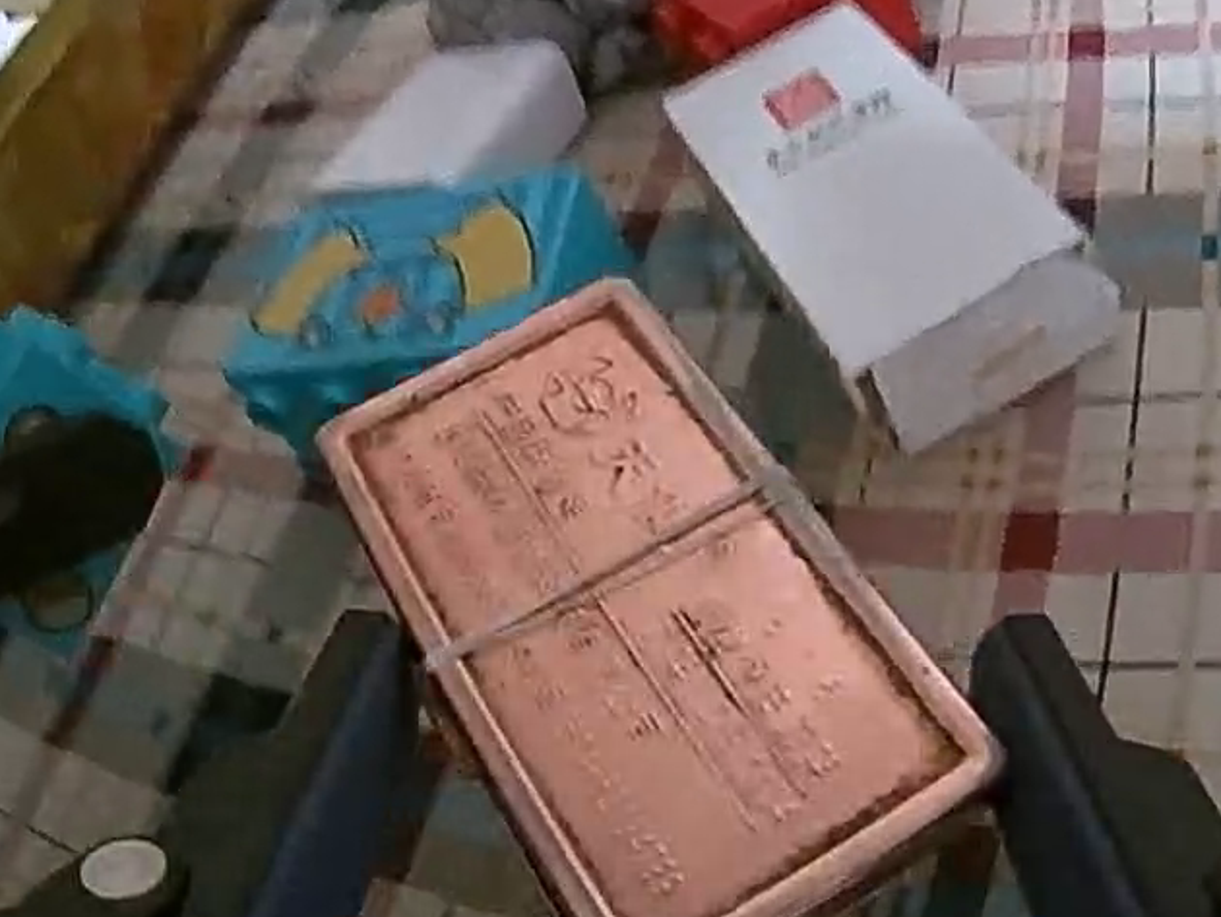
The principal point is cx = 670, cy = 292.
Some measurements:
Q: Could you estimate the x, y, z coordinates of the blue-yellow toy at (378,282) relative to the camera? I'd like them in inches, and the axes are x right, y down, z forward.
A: (-2.1, -0.3, 7.7)
